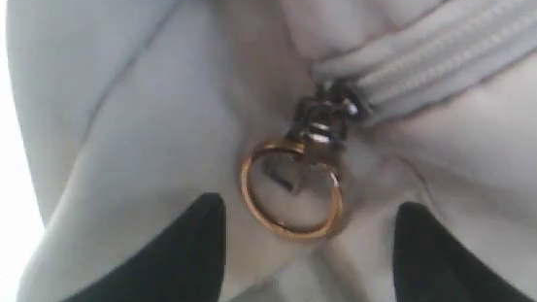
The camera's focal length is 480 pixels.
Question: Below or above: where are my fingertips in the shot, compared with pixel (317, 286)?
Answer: The fingertips appear above pixel (317, 286) in the shot.

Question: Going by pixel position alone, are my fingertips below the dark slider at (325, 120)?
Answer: Yes.

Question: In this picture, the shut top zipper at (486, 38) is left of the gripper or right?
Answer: Right, no doubt.

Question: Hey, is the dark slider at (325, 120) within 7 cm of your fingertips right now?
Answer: yes

